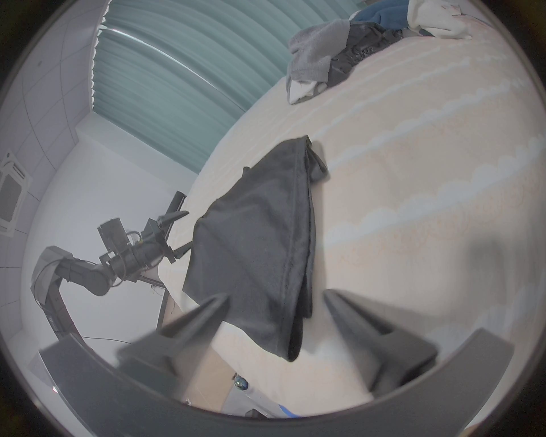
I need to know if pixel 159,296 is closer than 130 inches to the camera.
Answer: Yep.
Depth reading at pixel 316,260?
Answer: About 4.3 inches from the camera.
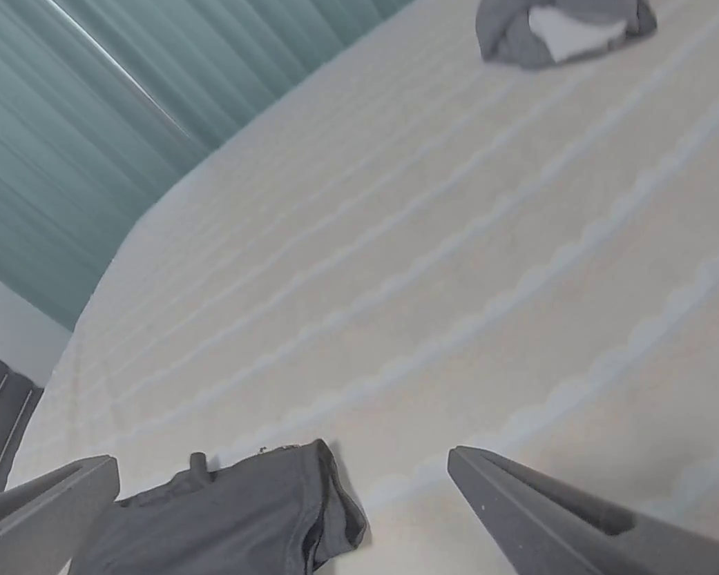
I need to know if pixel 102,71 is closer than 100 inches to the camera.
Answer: Yep.
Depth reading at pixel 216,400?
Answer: About 12.7 inches from the camera.
